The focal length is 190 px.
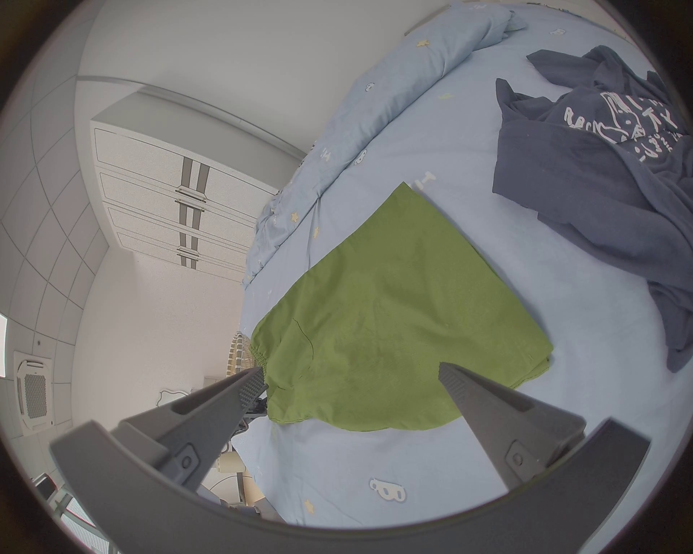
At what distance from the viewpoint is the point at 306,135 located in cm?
123.3

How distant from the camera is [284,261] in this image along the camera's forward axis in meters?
0.634

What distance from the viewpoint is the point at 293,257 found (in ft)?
1.875

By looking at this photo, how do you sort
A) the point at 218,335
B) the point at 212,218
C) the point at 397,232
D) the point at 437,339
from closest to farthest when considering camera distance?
the point at 437,339 < the point at 397,232 < the point at 212,218 < the point at 218,335

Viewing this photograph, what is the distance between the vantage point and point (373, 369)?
211mm

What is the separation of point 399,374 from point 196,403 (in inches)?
7.43

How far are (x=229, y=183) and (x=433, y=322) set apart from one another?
134.3 centimetres

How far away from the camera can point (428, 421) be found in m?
0.145

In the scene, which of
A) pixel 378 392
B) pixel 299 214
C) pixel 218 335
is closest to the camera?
pixel 378 392

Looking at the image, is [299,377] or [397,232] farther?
[299,377]

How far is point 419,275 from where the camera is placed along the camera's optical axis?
0.208m

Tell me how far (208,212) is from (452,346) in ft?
5.324

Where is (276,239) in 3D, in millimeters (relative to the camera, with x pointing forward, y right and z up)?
(719, -276, 154)

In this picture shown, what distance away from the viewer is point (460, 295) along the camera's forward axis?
166mm

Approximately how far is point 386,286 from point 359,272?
0.210ft

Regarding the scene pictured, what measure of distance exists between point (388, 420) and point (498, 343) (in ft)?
0.445

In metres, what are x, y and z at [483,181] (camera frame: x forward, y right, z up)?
(0.172, 0.161, 0.112)

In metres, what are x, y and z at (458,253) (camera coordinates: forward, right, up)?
(0.178, 0.119, 0.025)

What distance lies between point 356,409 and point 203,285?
252.7cm

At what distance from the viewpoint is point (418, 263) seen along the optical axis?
8.40 inches

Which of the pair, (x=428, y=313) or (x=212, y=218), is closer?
(x=428, y=313)

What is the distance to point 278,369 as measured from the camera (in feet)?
1.109
